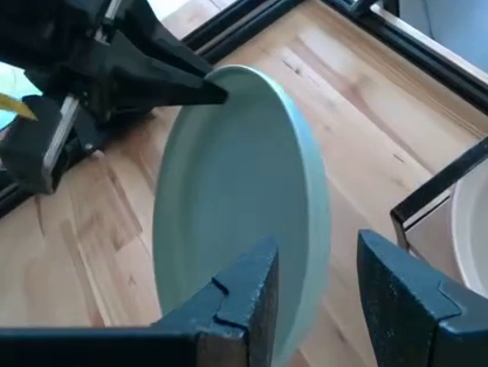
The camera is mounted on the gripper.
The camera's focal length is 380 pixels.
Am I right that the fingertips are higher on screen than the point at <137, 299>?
Yes.
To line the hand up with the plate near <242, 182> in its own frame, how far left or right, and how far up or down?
Shift 1.4 inches left and 1.1 inches down.
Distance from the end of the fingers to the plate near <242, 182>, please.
That's about 5.3 inches.
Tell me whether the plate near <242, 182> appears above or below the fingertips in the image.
In the image, the plate near <242, 182> is above the fingertips.
